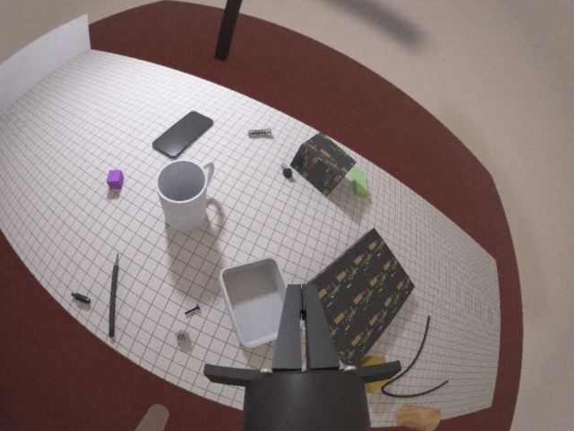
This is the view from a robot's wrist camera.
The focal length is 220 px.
**Question:** Give the range difference of the box seen at 362,295 relative to the nut seen at 177,337. Round it.
**Answer:** Approx. 10 centimeters

**Question:** Give the range difference of the spot at pixel 494,308 relative to the tray seen at 254,299. Round it.
**Answer:** Approx. 22 centimeters

**Question:** The mug seen at 183,187 is less than 80 centimeters from camera, true?
**Answer:** Yes

**Question:** Work out how far the plug seen at 81,298 is from the camera's viewpoint. Round it.
**Answer:** Approx. 22 centimeters

**Question:** Can you tell how far the pen seen at 113,298 is from the camera? Round it.
**Answer:** Approx. 24 centimeters

